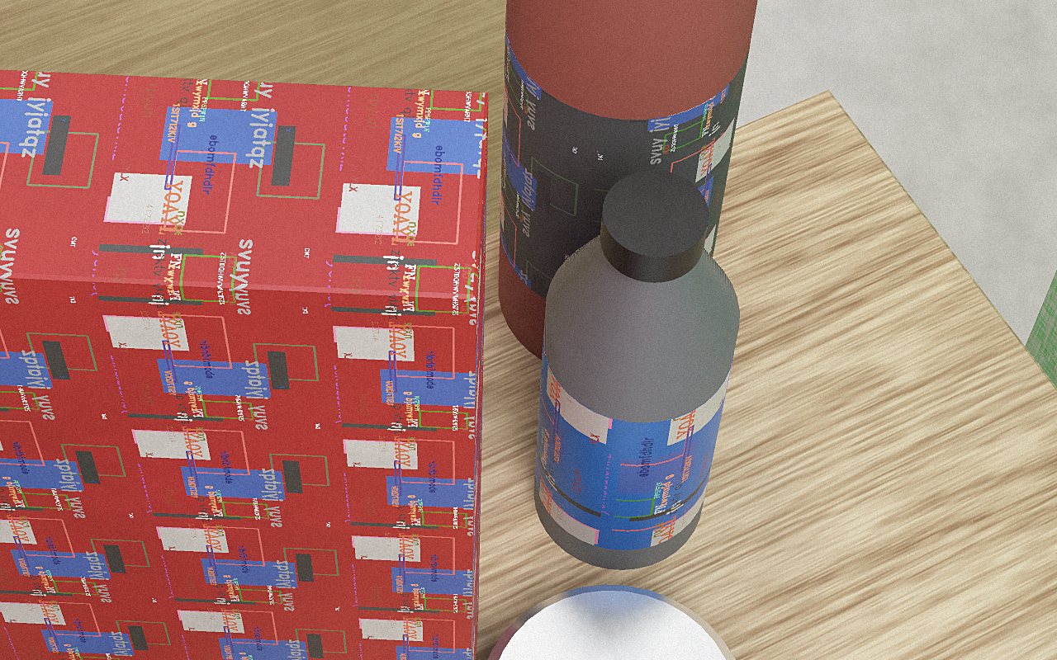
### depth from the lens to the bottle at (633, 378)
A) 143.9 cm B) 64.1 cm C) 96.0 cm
B) 64.1 cm

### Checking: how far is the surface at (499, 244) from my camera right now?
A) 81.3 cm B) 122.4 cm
A) 81.3 cm

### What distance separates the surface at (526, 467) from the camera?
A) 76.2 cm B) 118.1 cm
A) 76.2 cm

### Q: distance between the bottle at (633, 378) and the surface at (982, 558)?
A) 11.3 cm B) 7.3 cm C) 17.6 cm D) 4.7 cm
C) 17.6 cm

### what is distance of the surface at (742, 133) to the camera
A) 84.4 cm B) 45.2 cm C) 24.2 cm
A) 84.4 cm

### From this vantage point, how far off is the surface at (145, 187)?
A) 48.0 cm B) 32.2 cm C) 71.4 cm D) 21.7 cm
A) 48.0 cm

